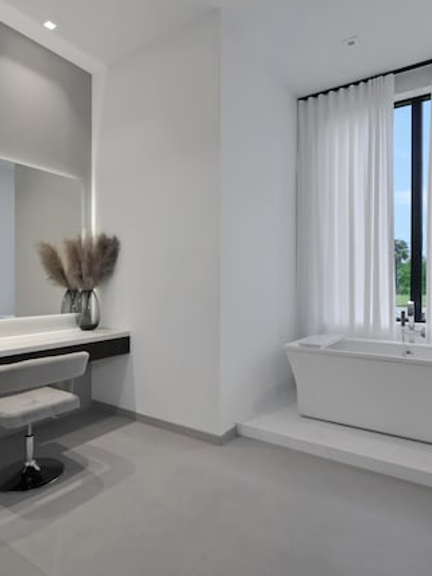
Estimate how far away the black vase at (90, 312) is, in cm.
324.6
